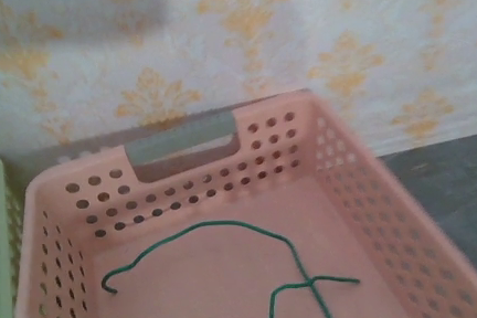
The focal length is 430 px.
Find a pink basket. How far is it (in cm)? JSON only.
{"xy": [298, 179], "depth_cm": 37.1}
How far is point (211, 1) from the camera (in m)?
0.272
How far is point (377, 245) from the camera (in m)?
0.299
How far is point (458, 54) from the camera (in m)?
0.350
